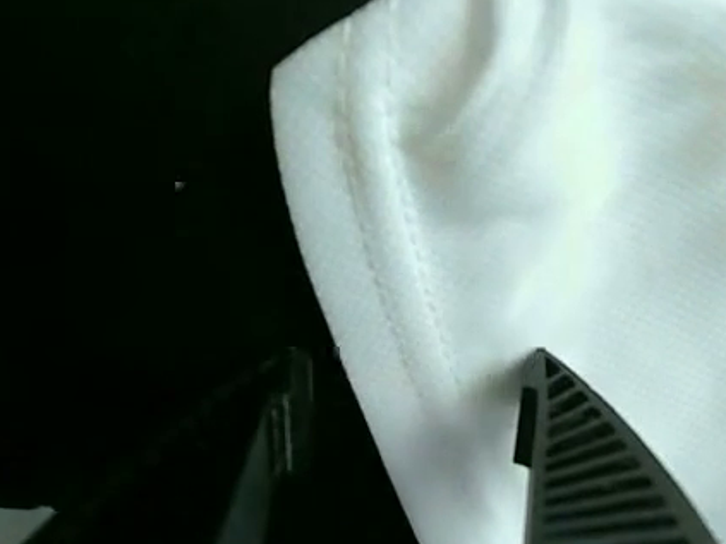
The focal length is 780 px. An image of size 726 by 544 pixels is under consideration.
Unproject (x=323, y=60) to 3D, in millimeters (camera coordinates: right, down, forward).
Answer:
(-7, -35, 129)

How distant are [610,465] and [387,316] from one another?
0.155 feet

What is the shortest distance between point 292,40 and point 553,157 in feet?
0.156

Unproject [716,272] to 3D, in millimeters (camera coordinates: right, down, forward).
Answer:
(65, 0, 146)

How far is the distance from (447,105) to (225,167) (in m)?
0.040

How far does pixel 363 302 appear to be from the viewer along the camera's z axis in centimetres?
13.6

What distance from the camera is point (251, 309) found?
5.84 inches

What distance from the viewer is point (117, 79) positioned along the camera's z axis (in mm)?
130

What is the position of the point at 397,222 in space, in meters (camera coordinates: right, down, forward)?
(0.006, -0.008, 0.132)

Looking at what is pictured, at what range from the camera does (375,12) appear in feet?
0.422

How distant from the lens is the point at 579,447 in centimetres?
10.7

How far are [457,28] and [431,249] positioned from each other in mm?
37

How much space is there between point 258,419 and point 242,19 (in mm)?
64

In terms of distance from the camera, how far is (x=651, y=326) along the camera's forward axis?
5.79 inches

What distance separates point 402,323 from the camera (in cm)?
13.7

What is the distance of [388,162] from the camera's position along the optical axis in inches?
5.07

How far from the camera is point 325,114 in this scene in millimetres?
130

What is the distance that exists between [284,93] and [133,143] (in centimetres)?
2.8
